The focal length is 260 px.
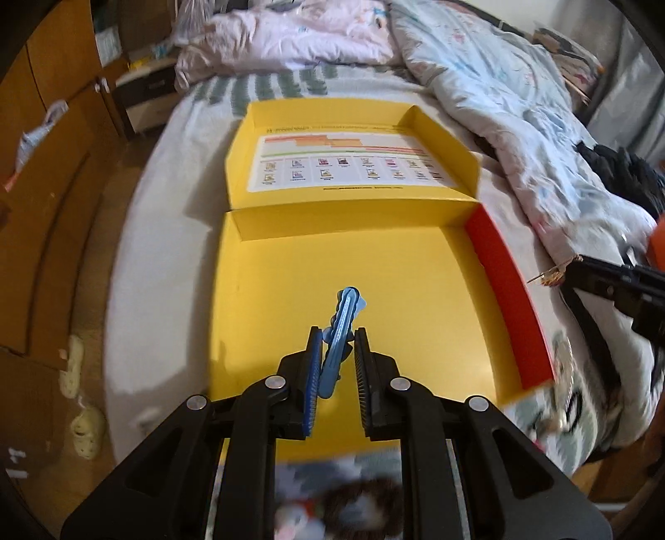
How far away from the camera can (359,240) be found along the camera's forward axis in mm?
317

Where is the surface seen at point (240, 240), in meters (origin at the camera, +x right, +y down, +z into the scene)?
(-0.117, -0.038, 0.303)

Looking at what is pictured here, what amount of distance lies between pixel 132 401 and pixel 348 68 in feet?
2.840

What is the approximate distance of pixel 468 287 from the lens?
0.289 metres

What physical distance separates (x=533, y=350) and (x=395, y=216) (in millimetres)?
237

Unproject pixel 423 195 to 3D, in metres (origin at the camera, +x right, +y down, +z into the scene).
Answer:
(0.112, -0.094, 0.297)

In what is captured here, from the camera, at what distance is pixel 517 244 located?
340mm

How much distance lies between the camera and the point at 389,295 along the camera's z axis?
0.279 m

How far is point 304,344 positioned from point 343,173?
8.43 inches

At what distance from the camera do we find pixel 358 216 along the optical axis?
306 millimetres

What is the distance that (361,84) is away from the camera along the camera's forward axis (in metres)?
0.518

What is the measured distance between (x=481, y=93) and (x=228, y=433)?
0.820 metres

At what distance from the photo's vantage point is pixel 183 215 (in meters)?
0.305

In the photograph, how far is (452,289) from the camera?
0.286m

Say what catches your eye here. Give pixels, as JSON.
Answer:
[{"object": "floor", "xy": [69, 473]}]

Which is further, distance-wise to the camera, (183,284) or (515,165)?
(515,165)

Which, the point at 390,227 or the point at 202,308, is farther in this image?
the point at 390,227

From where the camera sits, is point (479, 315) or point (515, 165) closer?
point (479, 315)
